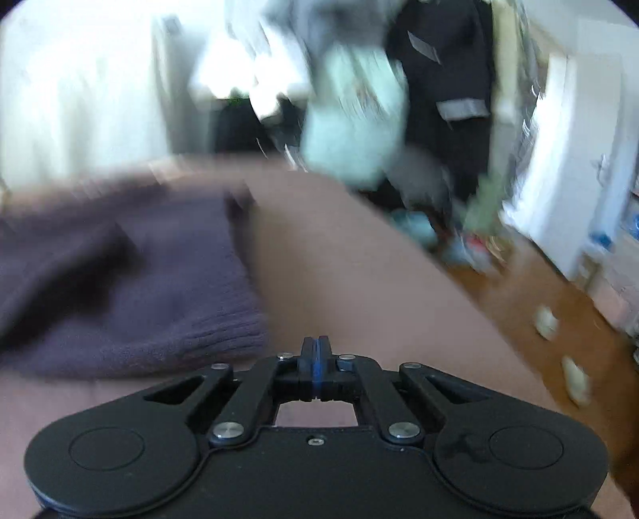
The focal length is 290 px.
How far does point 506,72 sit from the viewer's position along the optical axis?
77.2cm

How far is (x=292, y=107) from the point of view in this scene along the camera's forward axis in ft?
2.957

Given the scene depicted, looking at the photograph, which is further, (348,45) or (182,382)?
(348,45)

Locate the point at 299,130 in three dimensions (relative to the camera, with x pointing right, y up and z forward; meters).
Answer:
(-0.055, 0.534, 1.004)

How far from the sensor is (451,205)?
1456mm

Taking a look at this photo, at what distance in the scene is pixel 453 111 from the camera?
93.1 cm

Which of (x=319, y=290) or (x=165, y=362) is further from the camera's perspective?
(x=319, y=290)

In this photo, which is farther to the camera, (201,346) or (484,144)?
(484,144)

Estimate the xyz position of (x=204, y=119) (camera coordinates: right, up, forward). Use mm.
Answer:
(-438, 620, 1005)

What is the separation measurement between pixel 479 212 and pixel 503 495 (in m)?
1.784

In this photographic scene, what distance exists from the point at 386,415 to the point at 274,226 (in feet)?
1.249

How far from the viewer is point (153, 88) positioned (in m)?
0.751

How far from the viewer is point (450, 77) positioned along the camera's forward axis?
33.81 inches

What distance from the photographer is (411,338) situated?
0.794 feet

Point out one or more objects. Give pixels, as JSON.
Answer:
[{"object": "wooden floor", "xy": [538, 319]}, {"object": "white cabinet", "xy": [566, 179]}, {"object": "bare brown cover", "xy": [340, 260]}]

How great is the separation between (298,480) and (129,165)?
110.4 centimetres

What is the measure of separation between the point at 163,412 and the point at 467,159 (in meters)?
1.334

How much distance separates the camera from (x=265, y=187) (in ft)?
1.907
